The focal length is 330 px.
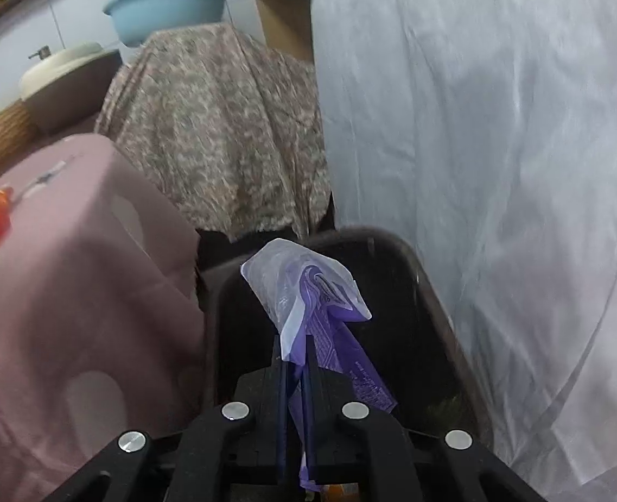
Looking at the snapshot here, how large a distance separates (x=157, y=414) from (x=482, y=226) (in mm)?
299

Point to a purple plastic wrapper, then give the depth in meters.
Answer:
(314, 301), 0.129 meters

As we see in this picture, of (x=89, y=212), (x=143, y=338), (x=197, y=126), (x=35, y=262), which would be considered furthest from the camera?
(x=197, y=126)

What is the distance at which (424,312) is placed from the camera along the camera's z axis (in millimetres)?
278

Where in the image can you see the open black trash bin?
(423, 290)

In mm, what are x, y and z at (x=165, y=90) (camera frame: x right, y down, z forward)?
(-310, -357, 628)

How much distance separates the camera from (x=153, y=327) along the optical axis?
23.8 cm

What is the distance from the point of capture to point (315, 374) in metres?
0.10

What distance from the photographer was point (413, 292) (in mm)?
301

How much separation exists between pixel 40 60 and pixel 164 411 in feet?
3.93

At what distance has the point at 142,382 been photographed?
210 mm

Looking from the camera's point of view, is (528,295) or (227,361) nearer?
(528,295)

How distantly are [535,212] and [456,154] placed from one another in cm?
10.4

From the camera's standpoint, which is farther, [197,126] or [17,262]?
[197,126]

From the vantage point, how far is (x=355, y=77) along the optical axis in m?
0.41

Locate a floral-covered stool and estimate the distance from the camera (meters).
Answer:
(211, 127), 0.696 meters

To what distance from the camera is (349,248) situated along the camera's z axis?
36.3 centimetres

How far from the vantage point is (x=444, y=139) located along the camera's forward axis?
279mm

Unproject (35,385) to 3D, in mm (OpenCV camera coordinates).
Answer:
(-125, 61, 106)

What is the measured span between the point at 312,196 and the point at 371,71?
539 mm
